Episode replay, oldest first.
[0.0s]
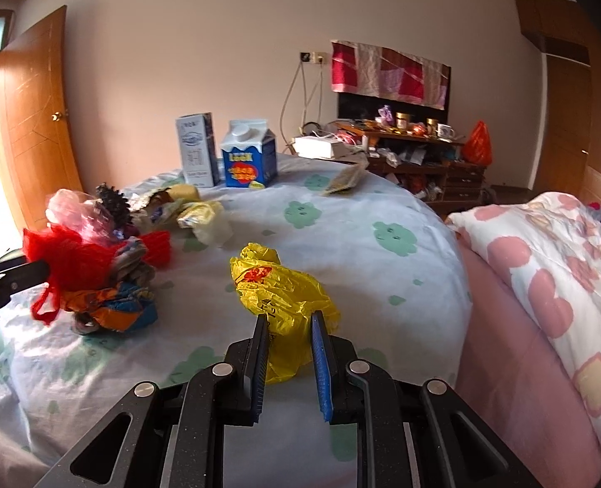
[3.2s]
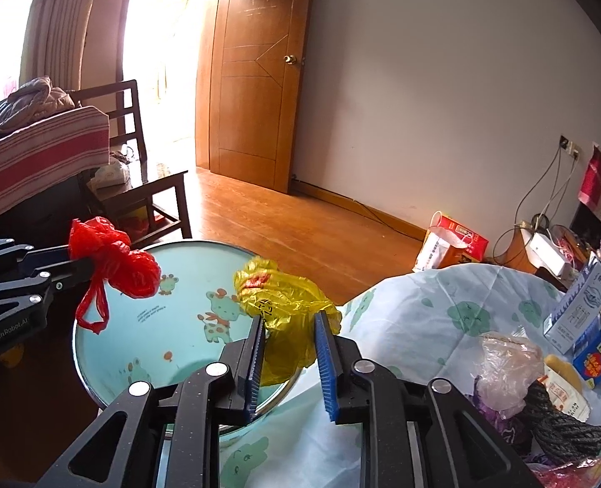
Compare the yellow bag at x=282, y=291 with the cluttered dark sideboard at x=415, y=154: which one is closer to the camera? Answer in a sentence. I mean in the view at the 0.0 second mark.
The yellow bag is the nearer one.
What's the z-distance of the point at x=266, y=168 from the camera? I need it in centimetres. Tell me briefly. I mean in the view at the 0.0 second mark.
Roughly 40.2 cm.
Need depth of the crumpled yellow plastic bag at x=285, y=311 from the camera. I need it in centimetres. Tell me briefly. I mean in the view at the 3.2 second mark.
About 12.0 cm.
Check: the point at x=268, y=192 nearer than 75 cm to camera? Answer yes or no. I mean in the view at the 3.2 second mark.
No.
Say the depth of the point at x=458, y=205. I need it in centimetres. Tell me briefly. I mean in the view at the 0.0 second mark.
171.1 cm, roughly.
